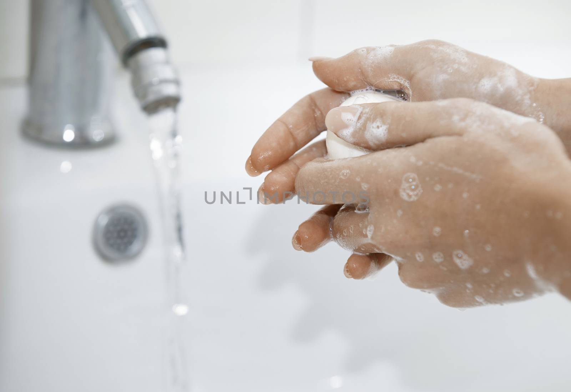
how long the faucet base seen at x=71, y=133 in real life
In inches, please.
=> about 1.8 in
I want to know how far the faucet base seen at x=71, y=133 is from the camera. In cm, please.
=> about 38.3 cm
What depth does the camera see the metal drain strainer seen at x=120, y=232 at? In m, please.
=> about 0.399 m
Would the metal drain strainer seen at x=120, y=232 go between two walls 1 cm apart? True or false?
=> false
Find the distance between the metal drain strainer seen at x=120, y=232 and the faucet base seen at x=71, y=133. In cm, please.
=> about 5.7 cm
